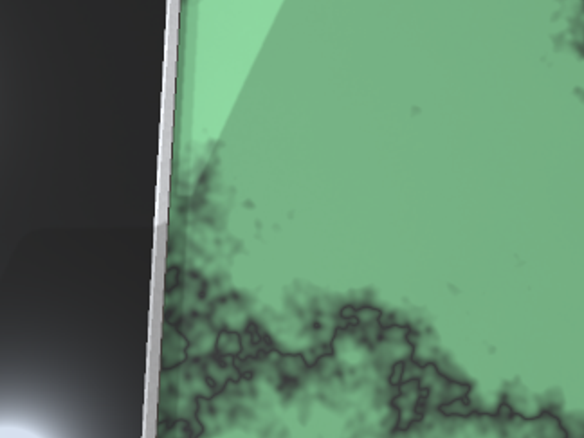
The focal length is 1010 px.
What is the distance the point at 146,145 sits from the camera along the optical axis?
16.7cm

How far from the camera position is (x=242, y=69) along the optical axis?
0.178 m

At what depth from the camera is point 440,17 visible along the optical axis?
0.183m

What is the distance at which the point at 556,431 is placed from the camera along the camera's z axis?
171mm

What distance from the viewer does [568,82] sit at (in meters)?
0.182

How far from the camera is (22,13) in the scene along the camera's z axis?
16.9 cm

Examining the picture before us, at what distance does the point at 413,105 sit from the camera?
7.06 inches

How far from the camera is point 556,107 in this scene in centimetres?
18.1

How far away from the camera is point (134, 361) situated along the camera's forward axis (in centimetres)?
16.1
